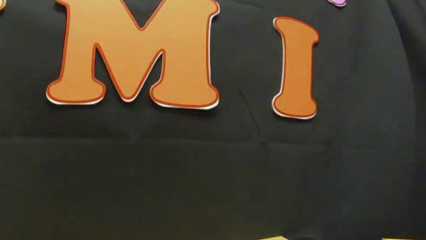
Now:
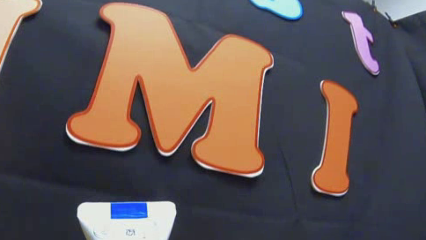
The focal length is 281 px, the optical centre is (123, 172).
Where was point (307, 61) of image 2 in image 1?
[258, 2]
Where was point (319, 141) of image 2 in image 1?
[277, 72]
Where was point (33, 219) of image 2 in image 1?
[35, 165]
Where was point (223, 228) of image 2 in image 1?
[190, 155]
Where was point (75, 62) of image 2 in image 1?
[44, 42]
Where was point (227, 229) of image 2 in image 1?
[195, 156]
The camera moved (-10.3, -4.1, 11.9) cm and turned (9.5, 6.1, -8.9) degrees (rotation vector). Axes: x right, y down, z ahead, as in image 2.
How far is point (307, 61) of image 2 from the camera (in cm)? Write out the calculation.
Same point in image 1: (258, 2)
Lens distortion: too large to triangulate
Depth by eye ≈ 55.0 cm
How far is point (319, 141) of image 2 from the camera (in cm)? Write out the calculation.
Same point in image 1: (277, 72)
Lens distortion: too large to triangulate
Depth by eye ≈ 53.1 cm
